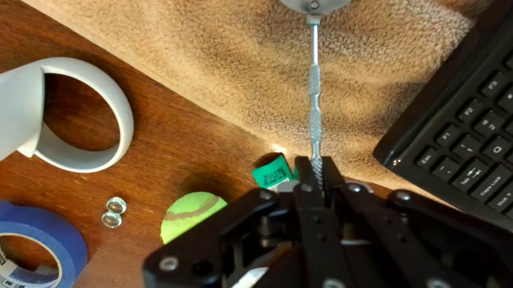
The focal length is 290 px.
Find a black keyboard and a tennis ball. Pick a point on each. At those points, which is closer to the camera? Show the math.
Black keyboard: pixel (473, 140), depth ≈ 19.2 cm
Tennis ball: pixel (190, 216), depth ≈ 23.7 cm
Depths: 19.2 < 23.7
Closer: black keyboard
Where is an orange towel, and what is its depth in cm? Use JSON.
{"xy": [225, 71], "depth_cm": 21.9}
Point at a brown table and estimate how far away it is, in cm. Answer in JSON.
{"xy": [168, 152], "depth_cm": 26.6}
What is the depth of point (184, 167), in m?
0.27
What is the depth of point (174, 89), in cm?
23.8
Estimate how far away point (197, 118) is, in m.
0.25
